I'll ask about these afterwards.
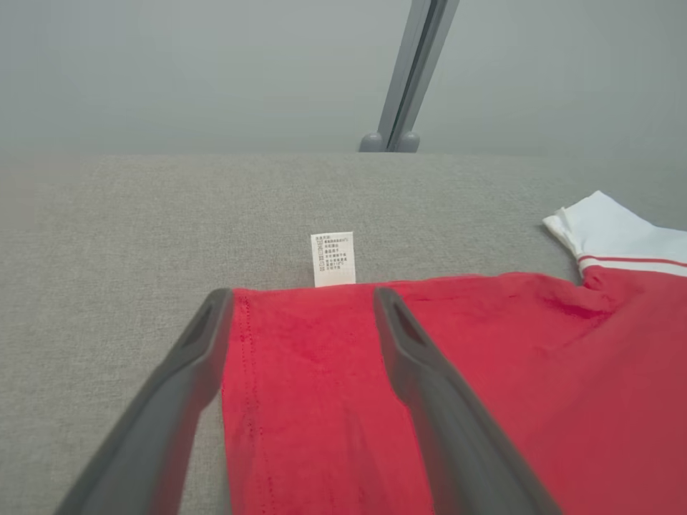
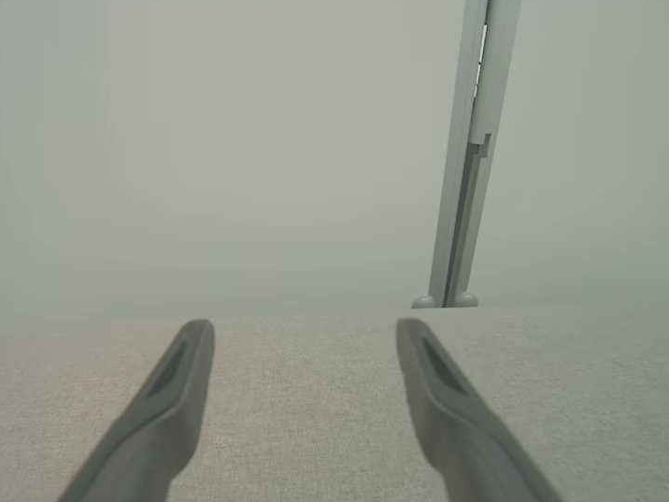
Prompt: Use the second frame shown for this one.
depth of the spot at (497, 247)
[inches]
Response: 30.1 in

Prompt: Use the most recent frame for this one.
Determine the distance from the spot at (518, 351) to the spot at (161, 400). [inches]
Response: 14.3 in

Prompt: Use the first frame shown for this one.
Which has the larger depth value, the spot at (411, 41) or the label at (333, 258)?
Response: the spot at (411, 41)

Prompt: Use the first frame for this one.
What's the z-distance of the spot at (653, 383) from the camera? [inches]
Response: 8.0 in

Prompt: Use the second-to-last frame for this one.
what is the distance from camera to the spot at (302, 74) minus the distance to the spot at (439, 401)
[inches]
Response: 18.4 in

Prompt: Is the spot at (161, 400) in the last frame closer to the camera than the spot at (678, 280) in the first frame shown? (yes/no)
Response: yes

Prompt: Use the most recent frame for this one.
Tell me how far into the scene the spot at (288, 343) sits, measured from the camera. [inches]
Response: 15.6 in

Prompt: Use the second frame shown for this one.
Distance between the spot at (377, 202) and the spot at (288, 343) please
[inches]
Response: 14.3 in

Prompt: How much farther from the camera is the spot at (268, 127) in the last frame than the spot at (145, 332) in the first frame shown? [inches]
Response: 18.5 in

